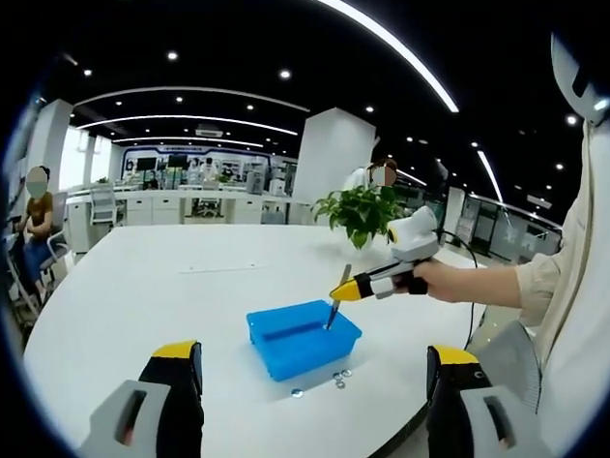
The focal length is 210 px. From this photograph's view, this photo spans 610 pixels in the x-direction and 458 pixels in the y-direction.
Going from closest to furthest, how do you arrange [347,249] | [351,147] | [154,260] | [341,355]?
[341,355]
[154,260]
[347,249]
[351,147]

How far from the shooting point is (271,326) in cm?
33.4

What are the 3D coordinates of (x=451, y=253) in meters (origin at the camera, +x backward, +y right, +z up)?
(-1.309, 1.164, -0.169)

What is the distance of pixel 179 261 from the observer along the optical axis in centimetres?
55.8

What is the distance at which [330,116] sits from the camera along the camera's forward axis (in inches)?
118.46

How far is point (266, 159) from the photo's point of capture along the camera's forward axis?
583.6cm

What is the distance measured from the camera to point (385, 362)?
28.9 cm

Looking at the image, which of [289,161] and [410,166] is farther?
[289,161]

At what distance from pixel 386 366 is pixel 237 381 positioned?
25.2cm

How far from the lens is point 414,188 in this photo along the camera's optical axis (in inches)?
180.40

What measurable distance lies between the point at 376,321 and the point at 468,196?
5950 mm

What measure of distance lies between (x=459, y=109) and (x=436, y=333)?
2547mm

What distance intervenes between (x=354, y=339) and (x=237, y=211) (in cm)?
264.9

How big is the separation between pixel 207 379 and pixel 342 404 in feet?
0.652

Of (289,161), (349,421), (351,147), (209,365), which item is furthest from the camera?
(289,161)

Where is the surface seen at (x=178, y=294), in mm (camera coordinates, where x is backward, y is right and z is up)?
(-395, -301, -146)

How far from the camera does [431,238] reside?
0.255 meters

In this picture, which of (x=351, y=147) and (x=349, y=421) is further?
(x=351, y=147)

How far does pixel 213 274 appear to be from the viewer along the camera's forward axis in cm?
52.7

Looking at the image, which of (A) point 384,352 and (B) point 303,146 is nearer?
(A) point 384,352

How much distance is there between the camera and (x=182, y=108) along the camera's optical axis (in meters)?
3.398

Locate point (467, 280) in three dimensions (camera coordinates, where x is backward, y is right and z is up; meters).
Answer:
(-0.213, 0.228, -0.067)

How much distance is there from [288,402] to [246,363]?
0.094m
